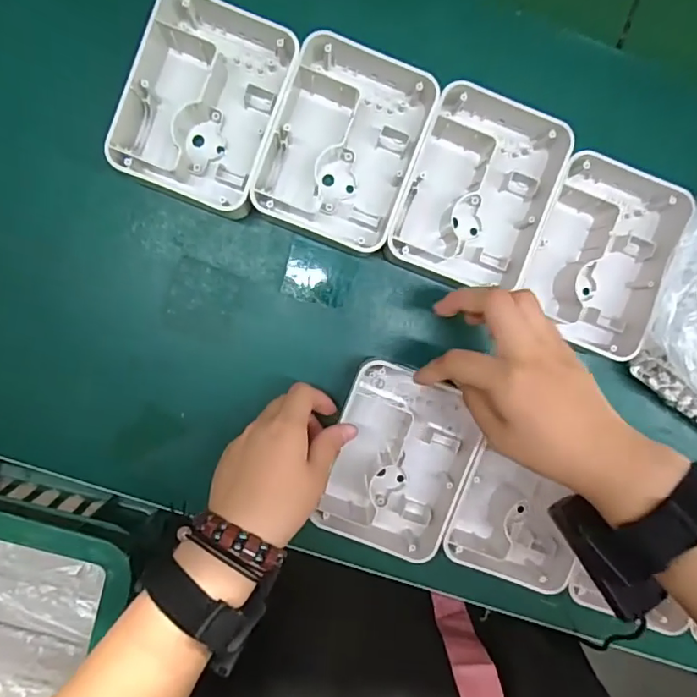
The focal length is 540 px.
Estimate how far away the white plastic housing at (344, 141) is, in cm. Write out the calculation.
Endpoints: (376, 52), (310, 233)
Actual size ≈ 13.6 cm
Size in pixels = √((376 - 310)² + (233 - 52)²) = 193 px
Distance from the camera = focal length × actual size / size in pixels = 540 × 13.6 / 193 = 38.1 cm
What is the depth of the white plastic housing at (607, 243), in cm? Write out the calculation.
Endpoints: (639, 171), (570, 343)
Actual size ≈ 13.6 cm
Size in pixels = √((639 - 570)² + (343 - 171)²) = 185 px
Distance from the camera = focal length × actual size / size in pixels = 540 × 13.6 / 185 = 39.7 cm
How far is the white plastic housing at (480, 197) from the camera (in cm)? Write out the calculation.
Endpoints: (514, 101), (446, 278)
Actual size ≈ 13.6 cm
Size in pixels = √((514 - 446)² + (278 - 101)²) = 190 px
Distance from the camera = focal length × actual size / size in pixels = 540 × 13.6 / 190 = 38.7 cm
